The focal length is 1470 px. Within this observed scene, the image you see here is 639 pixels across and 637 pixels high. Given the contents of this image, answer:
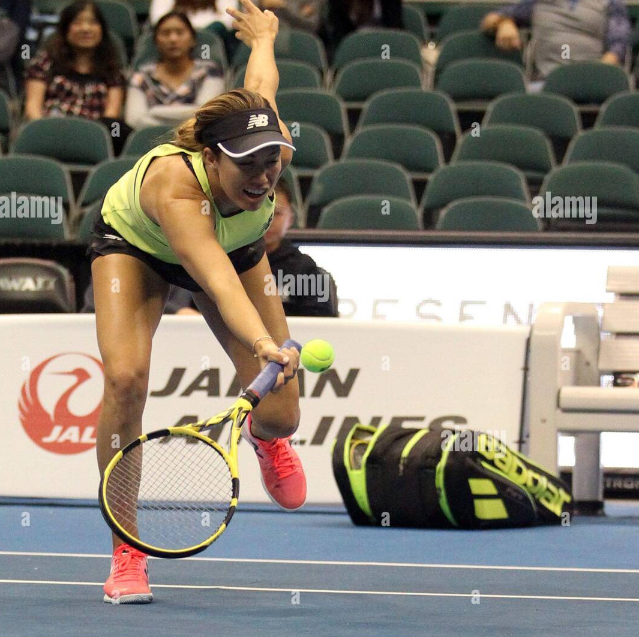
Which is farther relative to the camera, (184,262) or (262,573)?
(262,573)

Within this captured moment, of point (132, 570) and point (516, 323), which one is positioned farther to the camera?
point (516, 323)

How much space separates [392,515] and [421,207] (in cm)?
338

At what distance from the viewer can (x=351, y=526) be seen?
713cm

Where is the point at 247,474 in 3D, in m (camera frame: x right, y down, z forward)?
(-0.38, 0.82, 7.68)

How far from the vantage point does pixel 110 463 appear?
13.4ft

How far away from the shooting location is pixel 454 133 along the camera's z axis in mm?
10810

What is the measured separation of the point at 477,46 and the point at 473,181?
6.99 feet

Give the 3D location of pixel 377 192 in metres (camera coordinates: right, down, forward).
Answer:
(0.39, -0.85, 9.93)

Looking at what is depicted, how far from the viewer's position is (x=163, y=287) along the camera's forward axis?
4.88 meters

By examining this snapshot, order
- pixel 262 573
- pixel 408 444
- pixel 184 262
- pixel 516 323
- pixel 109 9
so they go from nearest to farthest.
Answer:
pixel 184 262 < pixel 262 573 < pixel 408 444 < pixel 516 323 < pixel 109 9

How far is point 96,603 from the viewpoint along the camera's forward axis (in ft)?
14.7

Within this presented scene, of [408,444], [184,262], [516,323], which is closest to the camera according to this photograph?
[184,262]

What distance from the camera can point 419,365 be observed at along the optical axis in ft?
25.2

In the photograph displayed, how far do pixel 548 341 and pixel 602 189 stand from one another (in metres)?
2.52

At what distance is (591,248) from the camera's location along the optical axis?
8572mm

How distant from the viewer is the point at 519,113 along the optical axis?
1064 centimetres

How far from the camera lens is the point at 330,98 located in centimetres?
1071

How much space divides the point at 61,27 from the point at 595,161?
13.2ft

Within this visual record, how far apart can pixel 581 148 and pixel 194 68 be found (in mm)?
2860

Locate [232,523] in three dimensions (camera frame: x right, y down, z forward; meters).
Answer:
(-0.42, 0.98, 7.07)

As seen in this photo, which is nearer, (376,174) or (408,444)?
(408,444)

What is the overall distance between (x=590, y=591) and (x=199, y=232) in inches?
71.0
